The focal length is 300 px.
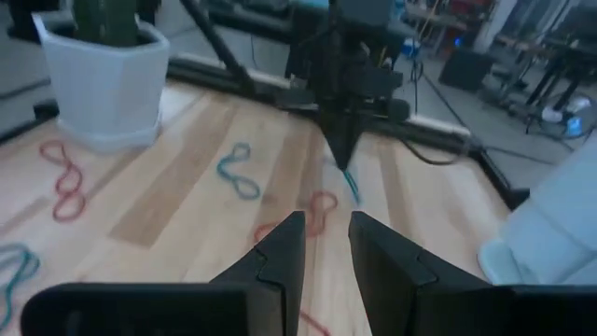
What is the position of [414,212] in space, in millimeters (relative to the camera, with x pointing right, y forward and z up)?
(169, 446, -60)

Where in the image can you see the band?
[352,185]

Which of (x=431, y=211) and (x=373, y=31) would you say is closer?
(x=373, y=31)

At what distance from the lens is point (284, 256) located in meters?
0.071

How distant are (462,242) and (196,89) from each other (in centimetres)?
55.3

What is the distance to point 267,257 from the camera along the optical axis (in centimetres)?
7.0

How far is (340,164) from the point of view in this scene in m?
0.419

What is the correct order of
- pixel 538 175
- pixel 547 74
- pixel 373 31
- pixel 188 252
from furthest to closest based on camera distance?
pixel 547 74 → pixel 538 175 → pixel 373 31 → pixel 188 252

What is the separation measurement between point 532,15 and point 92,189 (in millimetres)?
5796

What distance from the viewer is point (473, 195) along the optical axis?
52.5cm

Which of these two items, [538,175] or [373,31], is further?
[538,175]

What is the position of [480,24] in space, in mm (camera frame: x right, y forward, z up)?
(2844, 4716, 2300)

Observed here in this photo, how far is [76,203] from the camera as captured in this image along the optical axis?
0.322 meters

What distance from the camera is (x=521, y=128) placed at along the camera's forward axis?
398.8cm

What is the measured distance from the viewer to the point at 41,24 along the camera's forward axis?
0.332m

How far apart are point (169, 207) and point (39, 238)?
0.117 metres

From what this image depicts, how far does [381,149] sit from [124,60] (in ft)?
1.446

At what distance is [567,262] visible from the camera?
303mm
